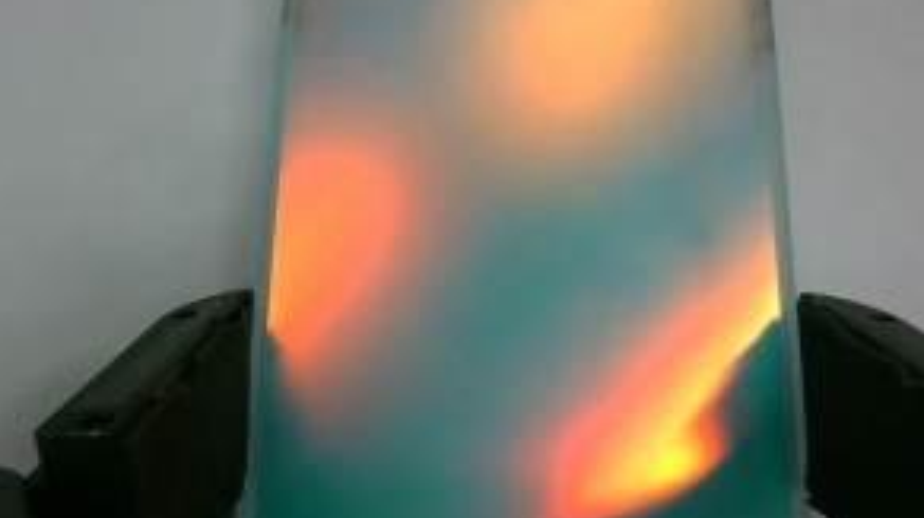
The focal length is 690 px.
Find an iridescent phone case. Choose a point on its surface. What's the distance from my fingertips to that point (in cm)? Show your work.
Where the fingertips would meet: at (515, 358), depth ≈ 11.4 cm
Iridescent phone case: at (519, 516), depth ≈ 7.9 cm
Ahead = object depth − fingertip depth = 7.9 − 11.4 = -3.5 cm
Right of the fingertips ≈ -0.2 cm
Down from the fingertips ≈ 1.6 cm
Distance = √(ahead² + right² + down²) = √((-3.5)² + (-0.2)² + 1.6²) = 3.9 cm
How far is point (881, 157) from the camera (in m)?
0.117
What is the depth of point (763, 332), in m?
0.084
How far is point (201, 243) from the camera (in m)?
0.111
